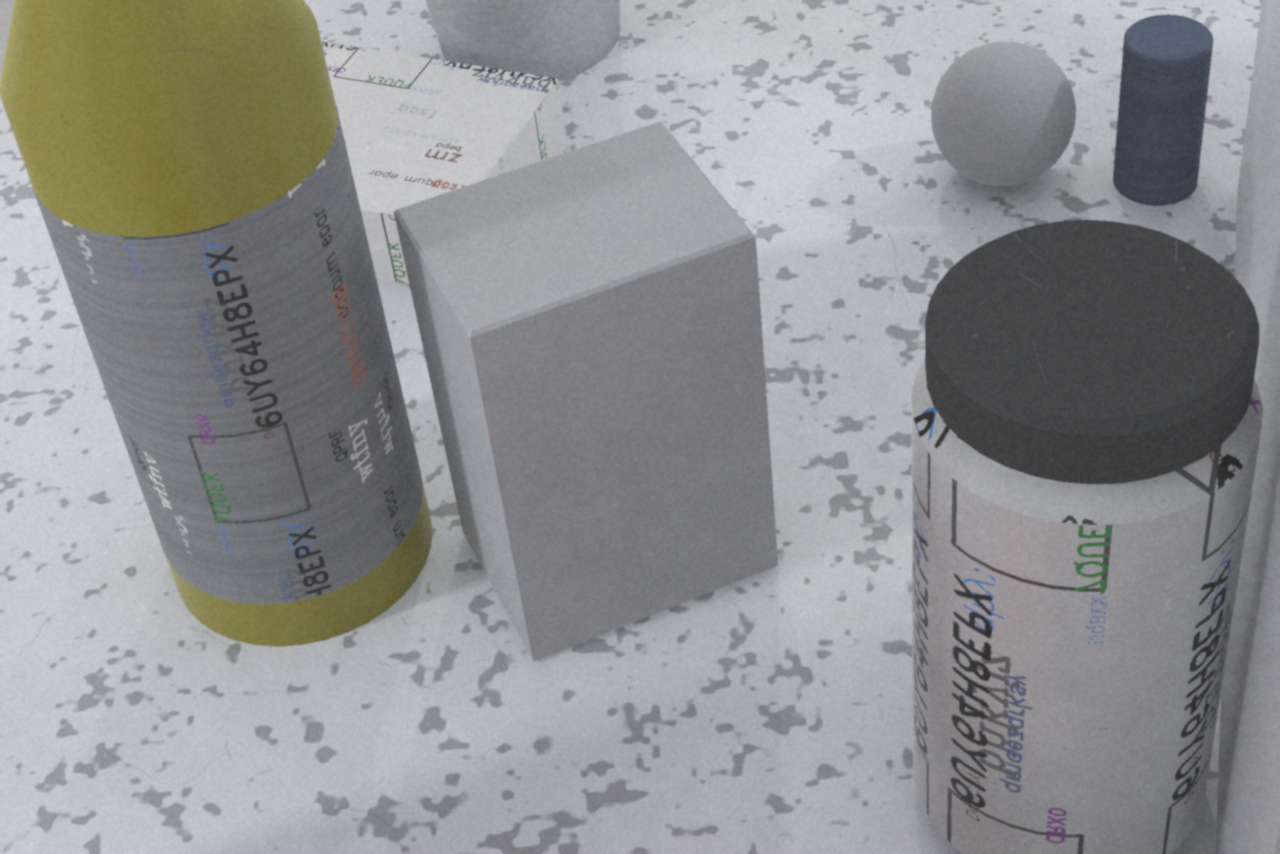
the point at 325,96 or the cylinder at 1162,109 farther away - The cylinder at 1162,109
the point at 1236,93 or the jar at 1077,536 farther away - The point at 1236,93
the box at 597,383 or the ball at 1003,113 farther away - The ball
